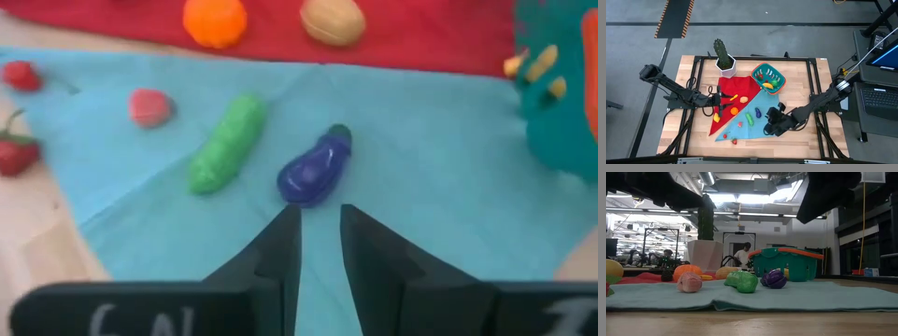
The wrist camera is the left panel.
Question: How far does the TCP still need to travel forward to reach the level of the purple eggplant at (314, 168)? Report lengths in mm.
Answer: 101 mm

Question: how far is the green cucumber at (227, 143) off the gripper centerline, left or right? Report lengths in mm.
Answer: 63 mm left

